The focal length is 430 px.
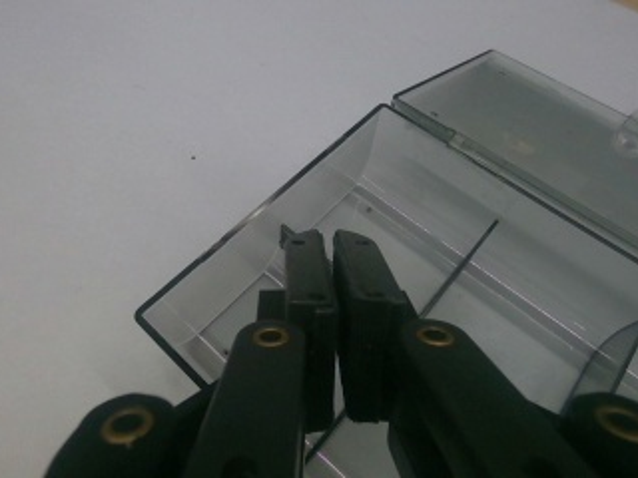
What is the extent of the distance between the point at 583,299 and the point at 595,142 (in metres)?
0.11

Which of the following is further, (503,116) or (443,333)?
(503,116)

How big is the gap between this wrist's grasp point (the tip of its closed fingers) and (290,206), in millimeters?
52

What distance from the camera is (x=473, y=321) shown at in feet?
0.59

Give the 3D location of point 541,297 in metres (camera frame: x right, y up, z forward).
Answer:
(0.091, -0.024, 0.186)

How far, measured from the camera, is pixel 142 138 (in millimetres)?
214

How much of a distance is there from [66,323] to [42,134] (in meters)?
0.11

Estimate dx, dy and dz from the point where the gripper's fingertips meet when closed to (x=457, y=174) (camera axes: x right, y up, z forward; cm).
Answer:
(5.5, 3.2, 6.3)

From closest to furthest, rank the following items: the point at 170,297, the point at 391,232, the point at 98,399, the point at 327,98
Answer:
the point at 170,297 → the point at 98,399 → the point at 391,232 → the point at 327,98

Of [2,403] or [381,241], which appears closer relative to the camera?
[2,403]

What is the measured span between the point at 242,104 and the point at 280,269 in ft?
0.34

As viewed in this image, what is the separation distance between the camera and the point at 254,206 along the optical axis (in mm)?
199

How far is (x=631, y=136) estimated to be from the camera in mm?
242

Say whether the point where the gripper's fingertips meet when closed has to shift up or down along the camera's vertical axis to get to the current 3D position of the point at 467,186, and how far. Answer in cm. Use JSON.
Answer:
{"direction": "up", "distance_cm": 2.7}

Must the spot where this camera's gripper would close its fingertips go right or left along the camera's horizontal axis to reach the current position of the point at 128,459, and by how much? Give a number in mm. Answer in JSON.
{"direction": "left", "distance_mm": 21}

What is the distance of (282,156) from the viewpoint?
21.6 cm

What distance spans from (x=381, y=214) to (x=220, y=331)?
89 millimetres

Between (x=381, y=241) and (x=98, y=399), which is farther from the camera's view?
(x=381, y=241)

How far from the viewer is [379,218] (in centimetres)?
20.0

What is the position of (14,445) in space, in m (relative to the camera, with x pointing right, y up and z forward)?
(-0.104, -0.071, 0.139)

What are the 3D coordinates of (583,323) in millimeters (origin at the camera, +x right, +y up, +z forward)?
(103, -33, 179)

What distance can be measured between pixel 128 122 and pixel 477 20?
8.94 inches

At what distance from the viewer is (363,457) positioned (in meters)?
0.15

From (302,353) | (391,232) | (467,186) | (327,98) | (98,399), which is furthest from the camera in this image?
(327,98)

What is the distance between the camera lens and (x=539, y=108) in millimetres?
249

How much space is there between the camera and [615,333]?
0.17 m

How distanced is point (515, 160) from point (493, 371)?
19.0 cm
